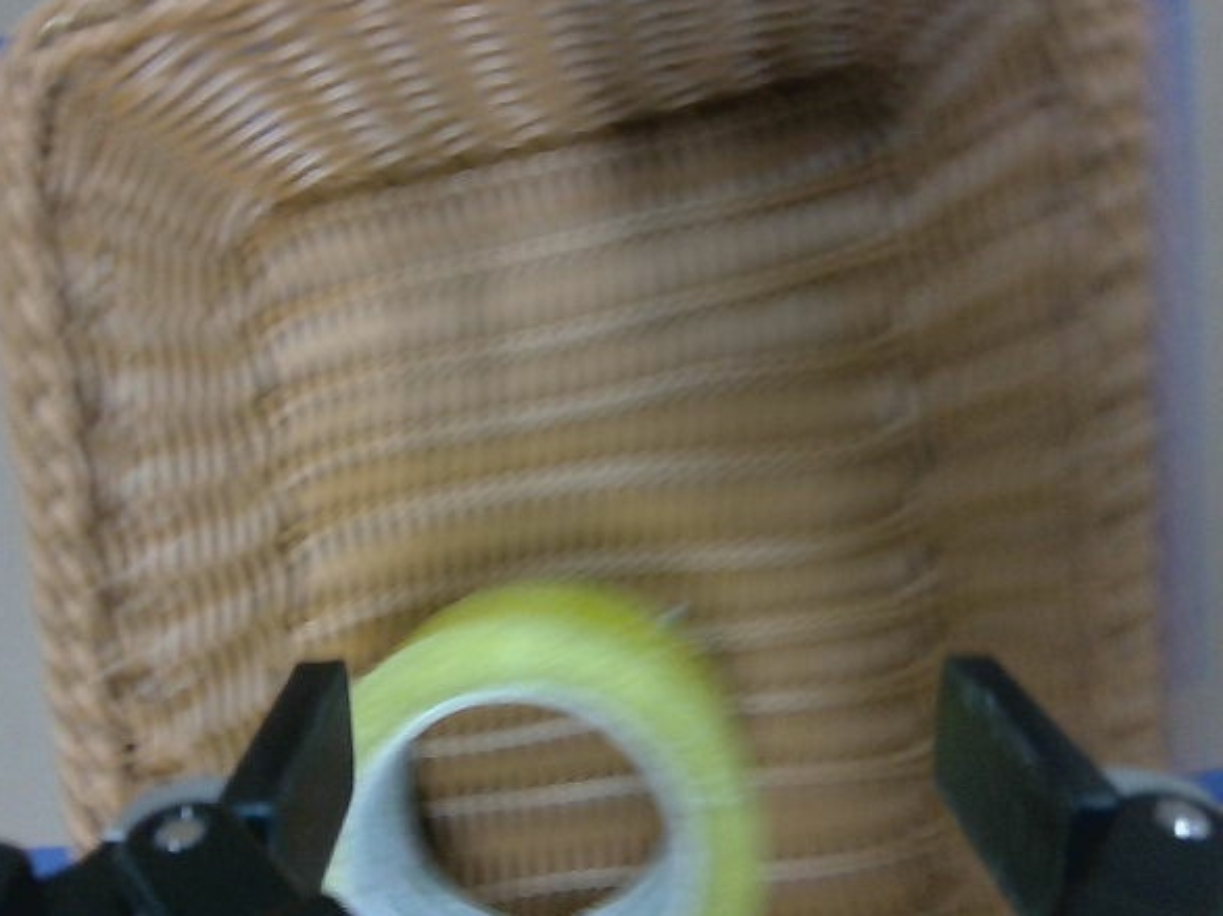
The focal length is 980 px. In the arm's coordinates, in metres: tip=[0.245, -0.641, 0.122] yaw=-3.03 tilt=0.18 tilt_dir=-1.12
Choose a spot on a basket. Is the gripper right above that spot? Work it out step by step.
Basket: pixel (710, 282)
Spot straight below the gripper: (649, 577)
Error right in the picture ≈ 0.018 m
Error up in the picture ≈ 0.078 m
Picture right, in the arm's axes = (cos(yaw), sin(yaw)) = (cos(-3.03), sin(-3.03)) = (-0.994, -0.111)
Picture up, in the arm's axes = (-sin(yaw), cos(yaw)) = (0.111, -0.994)
Move = error right * picture right + error up * picture up = 0.018 * (-0.994, -0.111) + 0.078 * (0.111, -0.994) = (-0.009, -0.080) m
New position = tip + move = (0.245, -0.641) + (-0.009, -0.080) = (0.236, -0.721) m
Distance to move = sqrt((-0.009)^2 + (-0.080)^2) = 0.081 m
Lined up (within 0.02 m)? 0.081 >= 0.02, so no
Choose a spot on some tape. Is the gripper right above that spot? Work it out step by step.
Tape: pixel (581, 649)
Spot straight below the gripper: (649, 577)
Error right in the picture ≈ -0.015 m
Error up in the picture ≈ -0.010 m
Picture right, in the arm's axes = (cos(yaw), sin(yaw)) = (cos(-3.03), sin(-3.03)) = (-0.994, -0.111)
Picture up, in the arm's axes = (-sin(yaw), cos(yaw)) = (0.111, -0.994)
Move = error right * picture right + error up * picture up = -0.015 * (-0.994, -0.111) + (-0.010) * (0.111, -0.994) = (0.014, 0.012) m
New position = tip + move = (0.245, -0.641) + (0.014, 0.012) = (0.259, -0.629) m
Distance to move = sqrt(0.014^2 + 0.012^2) = 0.018 m
Lined up (within 0.02 m)? 0.018 < 0.02, so yes
